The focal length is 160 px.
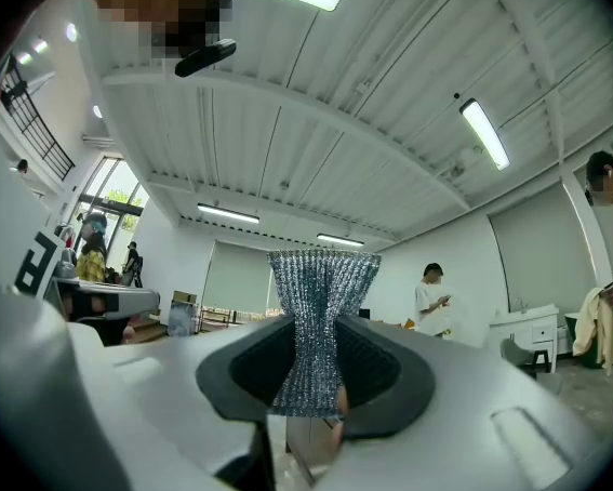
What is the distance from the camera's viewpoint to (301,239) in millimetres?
4688

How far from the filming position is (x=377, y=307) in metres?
4.173

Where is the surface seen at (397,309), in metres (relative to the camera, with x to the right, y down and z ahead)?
(2.198, 1.605, 3.542)

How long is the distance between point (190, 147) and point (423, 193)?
3.590 meters

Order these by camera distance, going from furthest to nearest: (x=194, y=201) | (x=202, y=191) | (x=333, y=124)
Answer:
1. (x=194, y=201)
2. (x=202, y=191)
3. (x=333, y=124)

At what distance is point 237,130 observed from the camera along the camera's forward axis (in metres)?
1.562

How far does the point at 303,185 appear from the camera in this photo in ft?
7.992

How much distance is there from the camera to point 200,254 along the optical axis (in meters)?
3.958

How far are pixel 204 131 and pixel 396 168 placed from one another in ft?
8.212

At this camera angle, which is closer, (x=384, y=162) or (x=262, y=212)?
(x=384, y=162)

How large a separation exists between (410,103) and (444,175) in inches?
52.23

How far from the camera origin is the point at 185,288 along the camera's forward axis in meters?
3.599

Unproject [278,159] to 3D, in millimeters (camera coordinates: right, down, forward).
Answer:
(-381, -1127, 1978)

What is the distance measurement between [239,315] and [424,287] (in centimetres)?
416.6

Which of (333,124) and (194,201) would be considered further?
(194,201)

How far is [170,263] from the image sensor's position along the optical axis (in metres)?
3.566

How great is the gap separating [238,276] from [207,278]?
2.722 ft

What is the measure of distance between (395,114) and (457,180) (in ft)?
5.246

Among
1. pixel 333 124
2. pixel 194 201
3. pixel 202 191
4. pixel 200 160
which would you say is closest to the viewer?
pixel 333 124

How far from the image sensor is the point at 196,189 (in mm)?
2438

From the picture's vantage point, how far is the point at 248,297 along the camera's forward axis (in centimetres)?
423.1

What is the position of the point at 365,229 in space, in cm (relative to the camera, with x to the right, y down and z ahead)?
(133.2, -34.6, 350.3)

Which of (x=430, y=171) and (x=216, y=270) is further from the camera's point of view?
(x=216, y=270)
